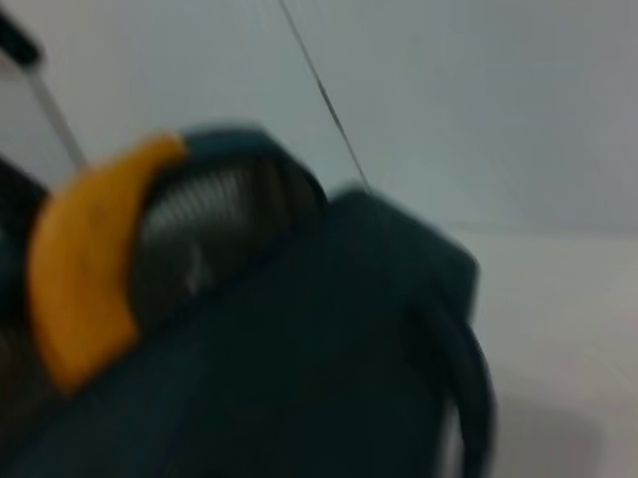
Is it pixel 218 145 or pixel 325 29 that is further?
pixel 325 29

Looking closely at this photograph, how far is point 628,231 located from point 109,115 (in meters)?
0.811

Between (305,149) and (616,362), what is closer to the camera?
(616,362)

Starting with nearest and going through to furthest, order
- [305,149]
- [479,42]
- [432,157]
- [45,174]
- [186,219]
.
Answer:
1. [186,219]
2. [479,42]
3. [432,157]
4. [305,149]
5. [45,174]

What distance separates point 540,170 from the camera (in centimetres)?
61.4

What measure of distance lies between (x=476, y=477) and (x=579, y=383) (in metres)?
0.147

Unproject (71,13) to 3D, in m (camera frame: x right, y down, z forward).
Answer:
(-0.315, -0.288, 1.111)

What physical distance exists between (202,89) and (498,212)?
0.387 m

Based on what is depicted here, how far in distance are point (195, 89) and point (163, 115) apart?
0.120m

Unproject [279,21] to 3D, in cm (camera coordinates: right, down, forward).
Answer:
(-3.4, -18.8, 74.9)

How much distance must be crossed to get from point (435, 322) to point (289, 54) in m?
0.482

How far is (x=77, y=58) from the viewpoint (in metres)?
1.186

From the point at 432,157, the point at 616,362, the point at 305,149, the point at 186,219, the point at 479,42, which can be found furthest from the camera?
the point at 305,149

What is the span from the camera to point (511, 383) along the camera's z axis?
0.496 metres

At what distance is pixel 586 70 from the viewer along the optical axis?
0.538 meters

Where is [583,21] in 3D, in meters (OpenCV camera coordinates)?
(0.157, -0.130, 0.520)

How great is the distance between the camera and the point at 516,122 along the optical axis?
0.605 meters

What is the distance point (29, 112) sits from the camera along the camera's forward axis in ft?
4.649

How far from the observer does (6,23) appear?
510 millimetres

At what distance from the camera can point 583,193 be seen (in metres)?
0.596

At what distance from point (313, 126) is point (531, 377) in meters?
0.373

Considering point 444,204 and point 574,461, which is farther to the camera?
point 444,204

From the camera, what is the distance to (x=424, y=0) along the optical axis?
60.7 cm
